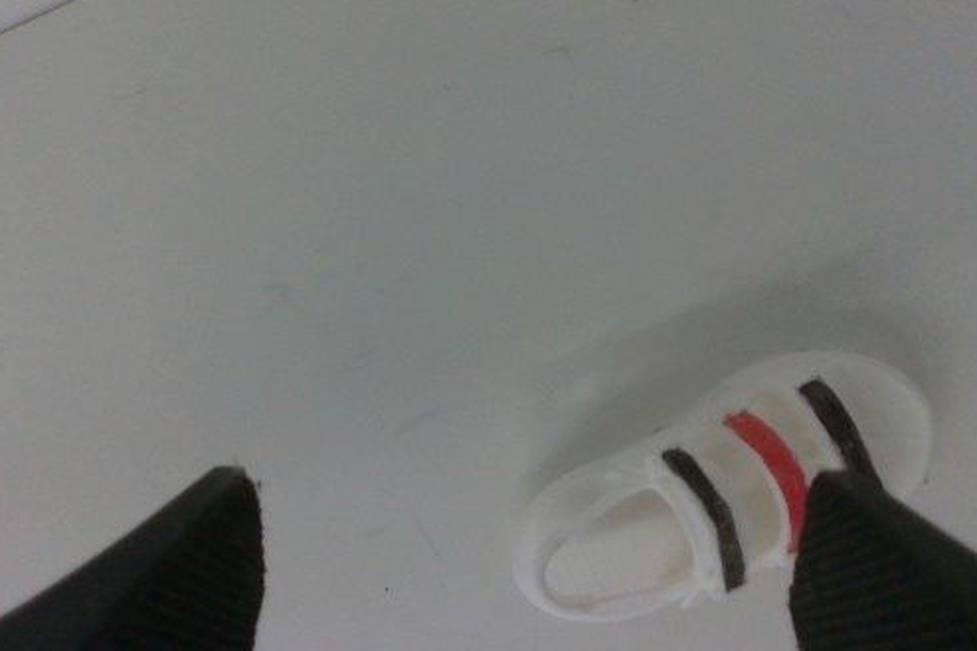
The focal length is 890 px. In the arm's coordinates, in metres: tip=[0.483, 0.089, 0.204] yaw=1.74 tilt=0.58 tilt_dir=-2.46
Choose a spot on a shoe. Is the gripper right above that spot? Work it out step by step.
Shoe: pixel (736, 493)
Spot straight below the gripper: (659, 473)
Error right in the image ≈ 0.022 m
Error up in the image ≈ -0.005 m
Image right, in the arm's axes = (cos(yaw), sin(yaw)) = (cos(1.74), sin(1.74)) = (-0.168, 0.986)
Image up, in the arm's axes = (-sin(yaw), cos(yaw)) = (-0.986, -0.168)
Move = error right · image right + error up · image up = 0.022 · (-0.168, 0.986) + (-0.005) · (-0.986, -0.168) = (0.001, 0.023) m
New position = tip + move = (0.483, 0.089) + (0.001, 0.023) = (0.484, 0.112) m
Length of the move = √(0.001² + 0.023²) = 0.023 m
Lined up (within 0.02 m)? 0.023 ≥ 0.02, so no
